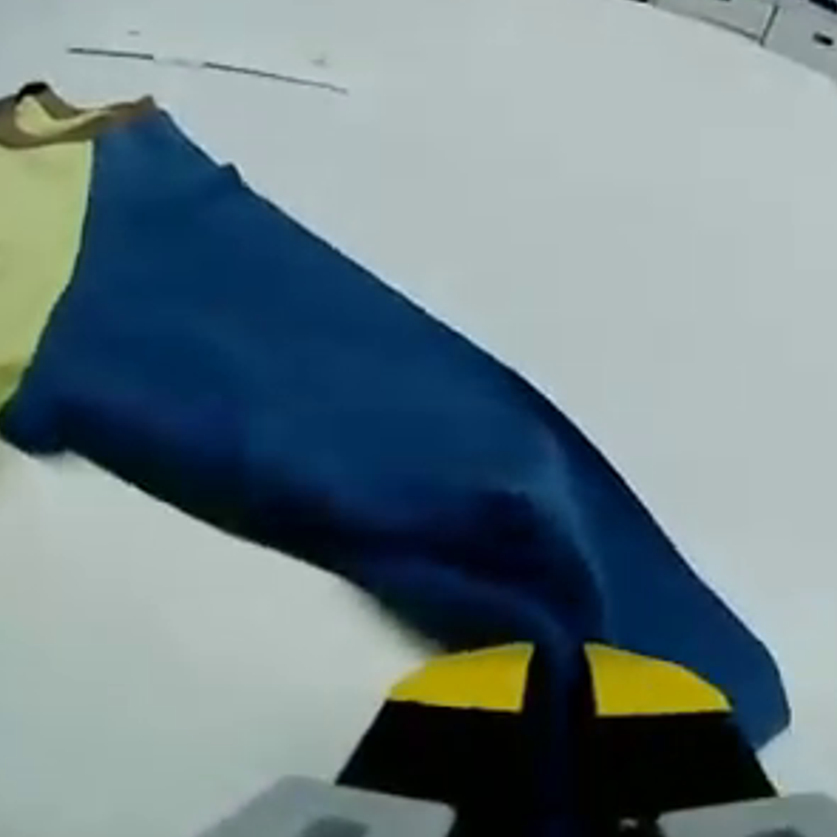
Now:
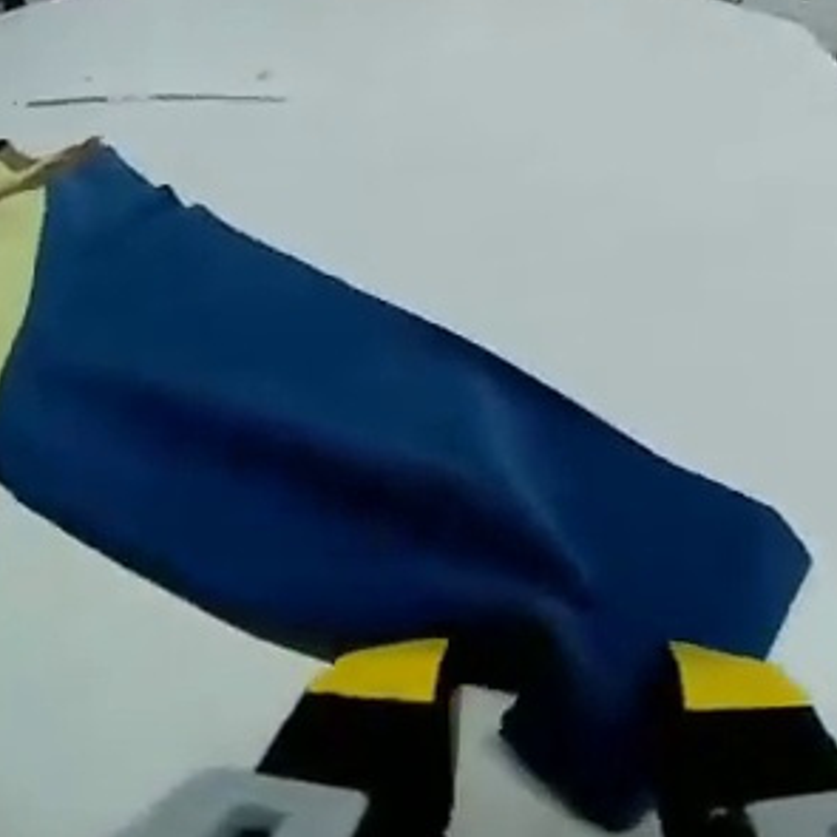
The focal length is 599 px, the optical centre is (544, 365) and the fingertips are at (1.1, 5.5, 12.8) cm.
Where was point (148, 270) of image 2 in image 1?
[212, 250]
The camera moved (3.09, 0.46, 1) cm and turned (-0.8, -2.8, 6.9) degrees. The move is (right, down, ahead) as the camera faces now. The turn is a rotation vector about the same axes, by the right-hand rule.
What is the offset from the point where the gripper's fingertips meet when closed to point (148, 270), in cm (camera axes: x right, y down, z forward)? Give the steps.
Match in image 1: (212, 250)
Lens distortion: too large to triangulate
Depth ≈ 19.2 cm
Right of the camera ≈ -15.2 cm
Down from the camera ≈ -3.7 cm
From the fingertips = (right, down, depth) − fingertips = (-15.2, -3.7, 19.2) − (1.1, 5.5, 12.8) = (-16.3, -9.2, 6.4) cm
Between the fingers? no
